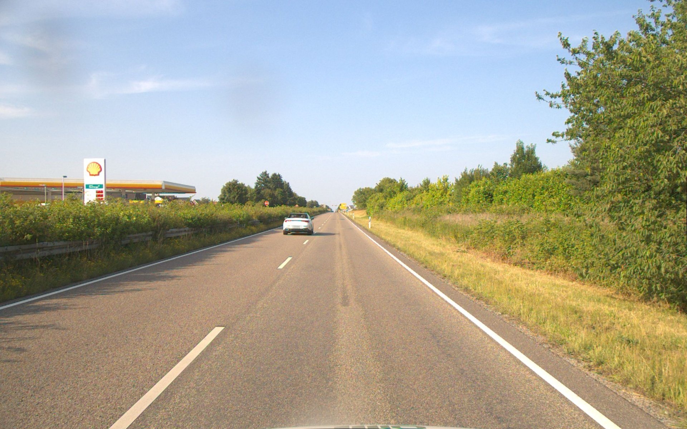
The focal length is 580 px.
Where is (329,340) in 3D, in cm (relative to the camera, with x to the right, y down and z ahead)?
(-24, 148, 693)

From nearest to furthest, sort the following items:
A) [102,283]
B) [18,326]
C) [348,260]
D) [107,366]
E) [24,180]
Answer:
[107,366]
[18,326]
[102,283]
[348,260]
[24,180]

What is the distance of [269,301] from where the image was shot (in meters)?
9.87

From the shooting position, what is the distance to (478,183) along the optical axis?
67947mm

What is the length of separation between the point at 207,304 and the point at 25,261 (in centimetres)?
449

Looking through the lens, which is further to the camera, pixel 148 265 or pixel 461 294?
pixel 148 265

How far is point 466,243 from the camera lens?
1195 inches

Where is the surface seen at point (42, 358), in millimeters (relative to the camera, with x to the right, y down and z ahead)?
(-3201, 1469, 6028)

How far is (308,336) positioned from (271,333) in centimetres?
51

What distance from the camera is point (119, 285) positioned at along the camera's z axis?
12.0 metres

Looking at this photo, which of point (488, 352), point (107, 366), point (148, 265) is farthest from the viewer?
point (148, 265)

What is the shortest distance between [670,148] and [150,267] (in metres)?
12.9

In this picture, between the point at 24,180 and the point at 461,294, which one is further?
the point at 24,180

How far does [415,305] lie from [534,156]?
5318cm

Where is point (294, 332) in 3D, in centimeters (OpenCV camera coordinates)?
(-71, 151, 750)

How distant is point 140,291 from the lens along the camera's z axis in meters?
11.0

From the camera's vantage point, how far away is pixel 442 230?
38.3 metres

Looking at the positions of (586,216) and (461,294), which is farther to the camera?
(586,216)

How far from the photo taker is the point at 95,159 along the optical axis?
59095 mm

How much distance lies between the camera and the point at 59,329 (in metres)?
7.52

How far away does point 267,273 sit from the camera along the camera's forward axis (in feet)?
48.1

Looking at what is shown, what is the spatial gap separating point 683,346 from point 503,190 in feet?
175

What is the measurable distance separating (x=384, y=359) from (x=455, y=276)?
25.7 feet
